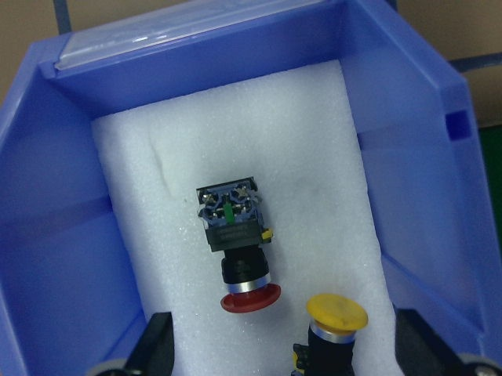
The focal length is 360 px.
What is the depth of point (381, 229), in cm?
23.7
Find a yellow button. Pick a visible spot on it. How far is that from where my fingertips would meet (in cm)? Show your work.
Where the fingertips would meet: pixel (281, 319), depth ≈ 16.0 cm
Yellow button: pixel (337, 312), depth ≈ 22.4 cm
Ahead = object depth - fingertip depth = 22.4 - 16.0 = 6.4 cm
Right of the fingertips ≈ 4.0 cm
Down from the fingertips ≈ 1.9 cm
Straight-line distance = √(ahead² + right² + down²) = √(6.4² + 4.0² + 1.9²) = 7.8 cm
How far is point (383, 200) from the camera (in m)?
0.221
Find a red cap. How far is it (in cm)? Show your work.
Pixel: (256, 299)
Opposite edges: (223, 307), (280, 292)
Size in the image = √((280 - 223)² + (307 - 292)²) = 59 px
Actual size ≈ 3.6 cm
Depth = focal length × actual size / size in the image = 360 × 3.6 / 59 = 22.0 cm
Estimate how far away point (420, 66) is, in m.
0.143
